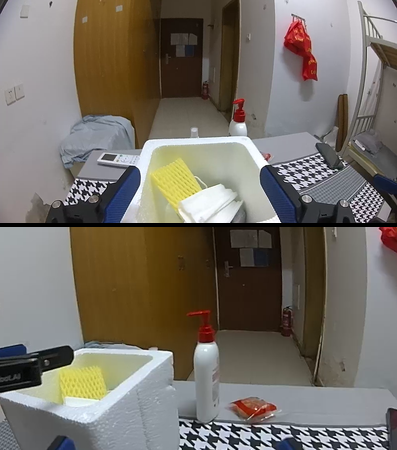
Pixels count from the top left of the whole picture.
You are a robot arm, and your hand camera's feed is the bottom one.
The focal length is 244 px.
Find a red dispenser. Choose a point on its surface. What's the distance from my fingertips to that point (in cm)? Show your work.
Where the fingertips would meet: pixel (177, 435), depth ~ 12.9 cm
Red dispenser: pixel (207, 376), depth ~ 40.0 cm
Ahead = object depth - fingertip depth = 40.0 - 12.9 = 27.1 cm
Right of the fingertips ~ 5.1 cm
Down from the fingertips ~ -2.3 cm
Straight-line distance = sqrt(ahead**2 + right**2 + down**2) = sqrt(27.1**2 + 5.1**2 + (-2.3)**2) = 27.7 cm
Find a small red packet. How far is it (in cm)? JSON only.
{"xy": [252, 409], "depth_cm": 42.3}
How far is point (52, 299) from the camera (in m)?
1.375
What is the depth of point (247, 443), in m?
0.370
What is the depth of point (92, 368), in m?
0.347
